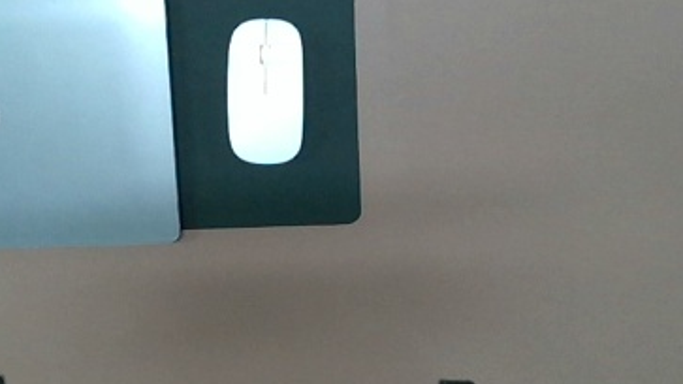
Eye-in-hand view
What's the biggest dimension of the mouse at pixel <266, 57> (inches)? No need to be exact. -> The longest side of the mouse at pixel <266, 57> is approximately 4 in.
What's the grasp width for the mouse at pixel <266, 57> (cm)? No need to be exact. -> Measured across, the mouse at pixel <266, 57> comes to 6 cm.
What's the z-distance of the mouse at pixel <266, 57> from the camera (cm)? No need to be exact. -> The range from the camera to the mouse at pixel <266, 57> is 57 cm.
